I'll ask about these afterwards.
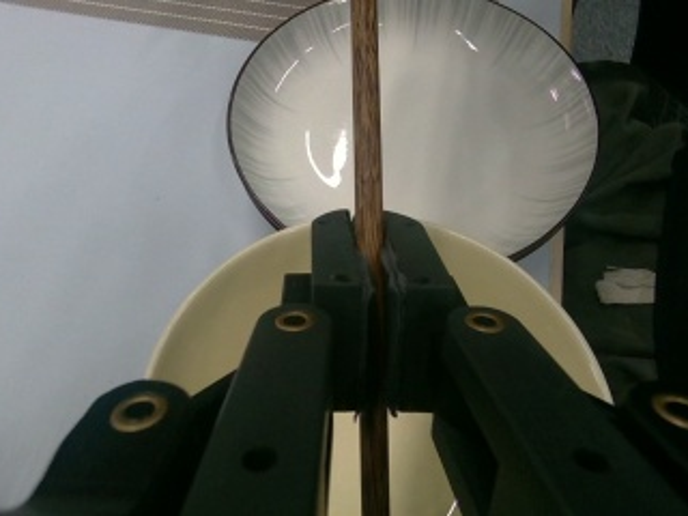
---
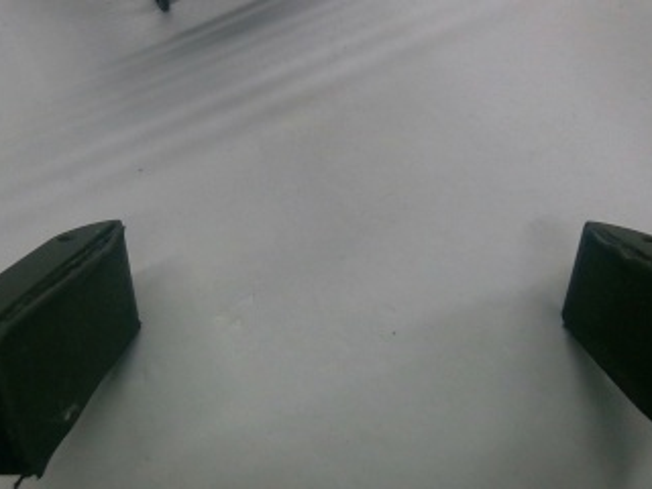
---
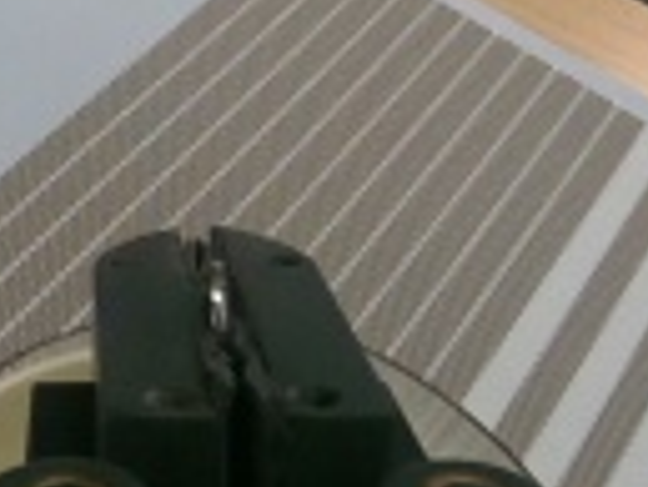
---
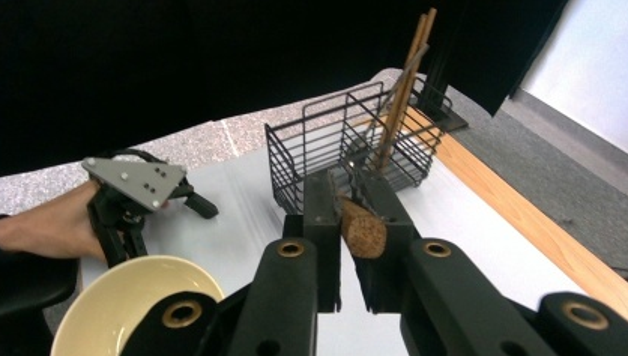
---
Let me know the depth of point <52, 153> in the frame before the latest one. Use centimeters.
I'd estimate 34.2 cm.

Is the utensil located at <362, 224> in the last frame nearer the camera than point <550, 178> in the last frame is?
yes

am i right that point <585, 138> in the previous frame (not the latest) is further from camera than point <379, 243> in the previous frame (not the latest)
yes

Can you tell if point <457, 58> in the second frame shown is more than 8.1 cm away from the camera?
yes

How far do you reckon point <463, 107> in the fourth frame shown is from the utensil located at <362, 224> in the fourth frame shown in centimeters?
Close to 187.4 cm.

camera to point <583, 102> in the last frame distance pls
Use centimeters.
I'd say 149.0 cm.

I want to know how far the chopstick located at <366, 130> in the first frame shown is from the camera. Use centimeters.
That's 9.9 cm.

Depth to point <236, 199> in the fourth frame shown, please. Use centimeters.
About 45.0 cm.

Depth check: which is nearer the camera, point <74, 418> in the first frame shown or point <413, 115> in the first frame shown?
Point <74, 418> in the first frame shown is closer to the camera.

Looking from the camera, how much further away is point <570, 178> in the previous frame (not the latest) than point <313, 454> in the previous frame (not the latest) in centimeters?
32.1 cm behind.

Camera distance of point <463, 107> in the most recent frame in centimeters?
Approximately 173.4 cm.

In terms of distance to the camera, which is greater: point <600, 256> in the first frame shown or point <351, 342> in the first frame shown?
Point <600, 256> in the first frame shown, by depth.

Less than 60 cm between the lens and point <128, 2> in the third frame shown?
yes

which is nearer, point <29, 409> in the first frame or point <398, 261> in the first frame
I'd say point <398, 261> in the first frame.

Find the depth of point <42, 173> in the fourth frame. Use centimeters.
I'd estimate 133.8 cm.

